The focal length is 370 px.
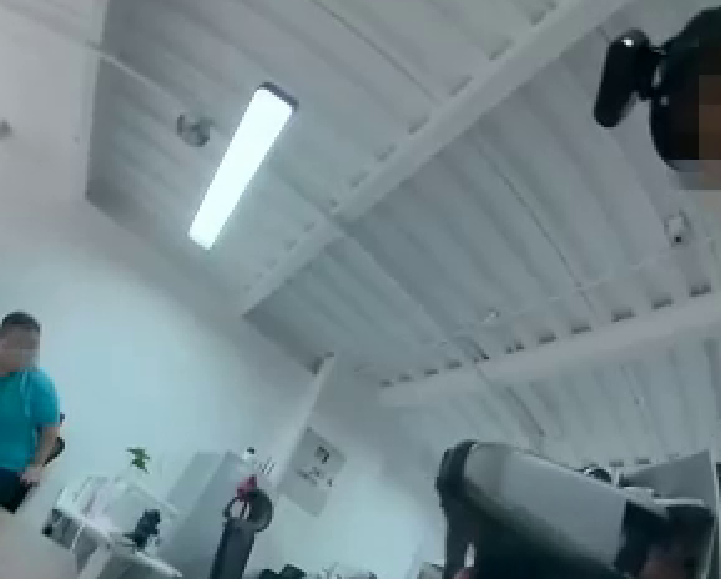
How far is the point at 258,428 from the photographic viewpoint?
2.925 metres

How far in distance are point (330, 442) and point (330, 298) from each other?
4.014 feet

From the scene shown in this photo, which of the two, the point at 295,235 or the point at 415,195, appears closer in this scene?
the point at 415,195

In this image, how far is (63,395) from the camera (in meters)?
1.961

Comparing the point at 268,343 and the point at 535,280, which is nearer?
the point at 535,280

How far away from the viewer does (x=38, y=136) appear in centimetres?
253.6

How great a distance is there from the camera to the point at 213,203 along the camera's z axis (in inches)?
83.24

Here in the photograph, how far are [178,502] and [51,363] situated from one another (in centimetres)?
139.3

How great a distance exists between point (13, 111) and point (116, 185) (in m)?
1.254

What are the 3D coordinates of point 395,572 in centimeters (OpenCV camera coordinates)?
(55.3, 265.4, 316.2)

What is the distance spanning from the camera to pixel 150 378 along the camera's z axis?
2.464m

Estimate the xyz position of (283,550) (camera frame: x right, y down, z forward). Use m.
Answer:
(-0.453, 1.965, 2.406)

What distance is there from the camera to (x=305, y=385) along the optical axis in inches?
135.60

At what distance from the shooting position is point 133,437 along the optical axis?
218.1 centimetres

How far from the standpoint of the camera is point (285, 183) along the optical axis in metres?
2.180

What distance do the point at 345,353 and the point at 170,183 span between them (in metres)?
2.082

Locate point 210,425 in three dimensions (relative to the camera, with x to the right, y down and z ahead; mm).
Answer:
(-1123, 1050, 2641)

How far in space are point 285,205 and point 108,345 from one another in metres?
1.656

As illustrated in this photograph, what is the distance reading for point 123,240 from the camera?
9.188 feet

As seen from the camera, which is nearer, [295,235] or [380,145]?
[380,145]

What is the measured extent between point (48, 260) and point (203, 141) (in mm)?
1681
